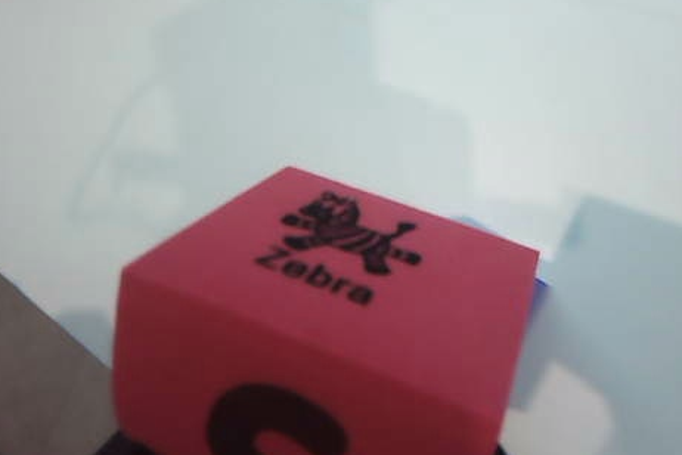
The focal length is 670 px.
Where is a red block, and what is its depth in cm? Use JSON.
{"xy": [324, 331], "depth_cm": 8.0}
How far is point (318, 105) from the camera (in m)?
0.288
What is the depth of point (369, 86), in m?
0.279
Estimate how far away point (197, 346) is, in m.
0.081
